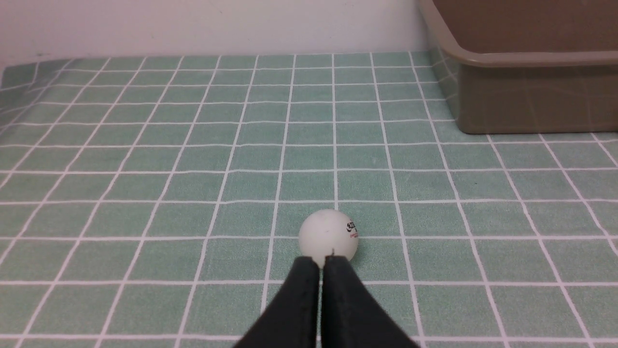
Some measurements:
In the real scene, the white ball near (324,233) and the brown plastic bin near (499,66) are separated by 18.3 cm, point to point.
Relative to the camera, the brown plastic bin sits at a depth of 32.3 cm.
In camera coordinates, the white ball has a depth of 26.9 cm.
